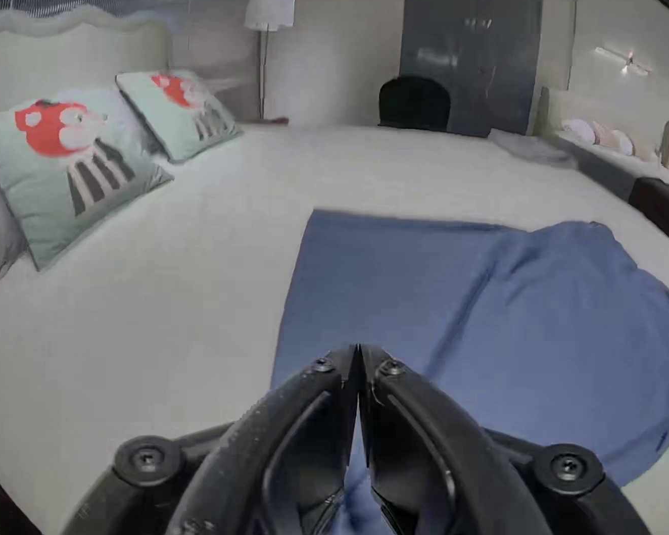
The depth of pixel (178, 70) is 0.83 meters.
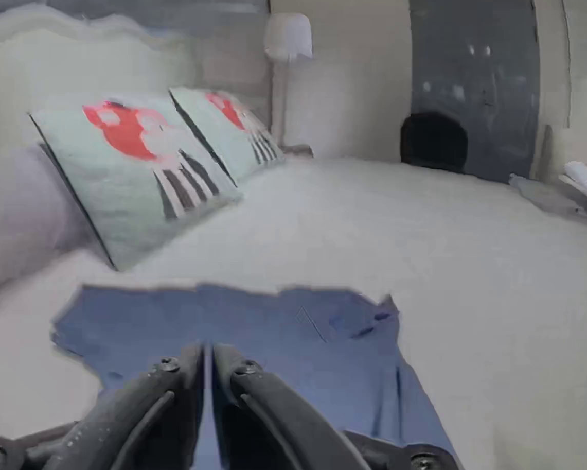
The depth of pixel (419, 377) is 0.30 meters.
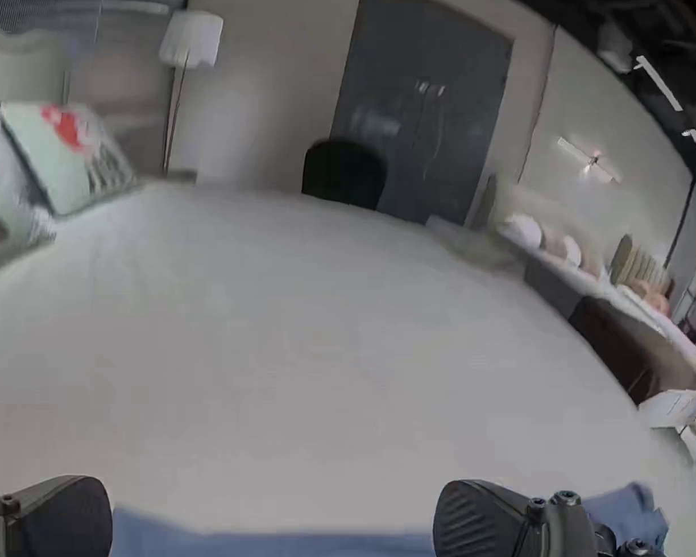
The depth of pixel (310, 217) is 1.02 meters.
